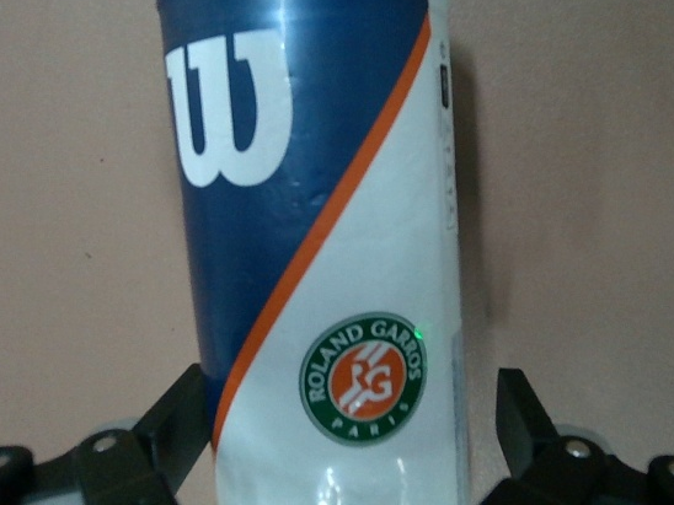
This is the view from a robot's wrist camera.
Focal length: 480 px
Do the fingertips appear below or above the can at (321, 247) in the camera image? below
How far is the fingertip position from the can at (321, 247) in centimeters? 8.4cm
